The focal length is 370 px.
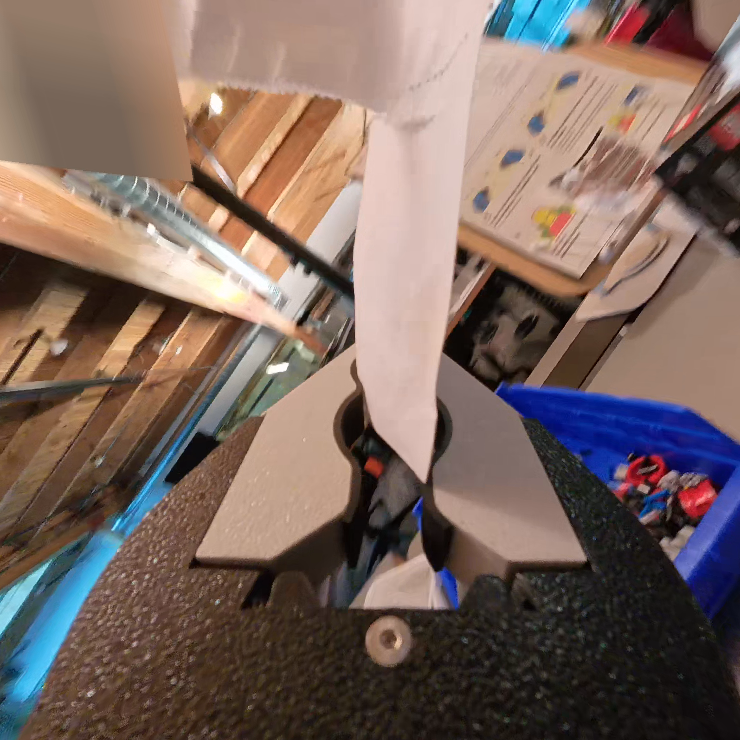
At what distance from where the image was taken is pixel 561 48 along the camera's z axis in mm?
544

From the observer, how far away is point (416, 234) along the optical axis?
0.238ft

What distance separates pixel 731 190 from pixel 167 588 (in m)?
0.55

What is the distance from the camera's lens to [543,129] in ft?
1.73

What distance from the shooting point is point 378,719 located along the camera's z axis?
41 millimetres

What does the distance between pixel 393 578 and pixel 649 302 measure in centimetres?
50.4

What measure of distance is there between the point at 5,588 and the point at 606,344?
7074 mm

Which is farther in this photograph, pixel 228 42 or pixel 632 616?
pixel 228 42

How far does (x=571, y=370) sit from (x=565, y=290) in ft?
0.47

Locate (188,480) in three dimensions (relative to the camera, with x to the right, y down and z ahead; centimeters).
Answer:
(-3.8, 2.4, 8.0)

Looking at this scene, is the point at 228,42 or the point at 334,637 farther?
the point at 228,42

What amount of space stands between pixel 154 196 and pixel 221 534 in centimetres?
315.9

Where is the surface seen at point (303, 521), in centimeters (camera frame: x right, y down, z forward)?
(-1.2, 2.9, 6.9)

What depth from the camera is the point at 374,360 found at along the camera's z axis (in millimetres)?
89

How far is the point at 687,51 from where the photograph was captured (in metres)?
0.54

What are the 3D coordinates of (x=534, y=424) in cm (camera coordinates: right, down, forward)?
(4.2, 1.4, 9.1)

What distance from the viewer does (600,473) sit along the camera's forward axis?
0.38 m

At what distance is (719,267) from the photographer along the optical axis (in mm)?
411

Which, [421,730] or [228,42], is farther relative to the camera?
[228,42]

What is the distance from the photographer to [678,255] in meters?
0.49

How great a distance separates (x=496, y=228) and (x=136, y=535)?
0.55m
